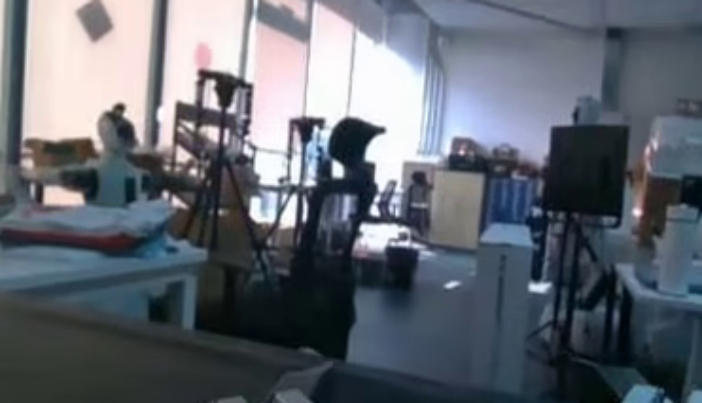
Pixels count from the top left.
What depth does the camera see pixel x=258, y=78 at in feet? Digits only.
22.1

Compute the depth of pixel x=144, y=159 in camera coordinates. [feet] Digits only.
16.8

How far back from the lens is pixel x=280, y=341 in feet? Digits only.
7.0

